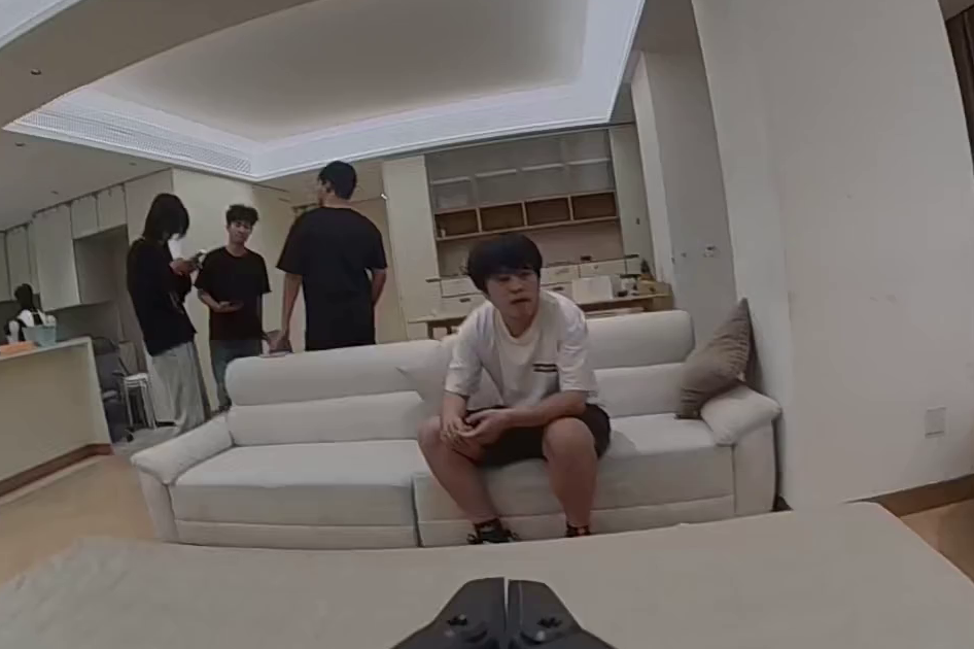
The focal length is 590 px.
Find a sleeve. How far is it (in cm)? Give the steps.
Location: (571, 353)
Edge pixels: (570, 303), (578, 391)
Span in the image = sqrt((578 - 570)^2 + (391 - 303)^2) = 88 px
True span: about 28.0 cm
Distance from the camera = focal length * true span / span in the image = 590 * 28.0 / 88 = 187.7 cm
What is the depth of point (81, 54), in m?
2.159
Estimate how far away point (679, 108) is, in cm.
360.3
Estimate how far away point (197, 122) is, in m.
4.558
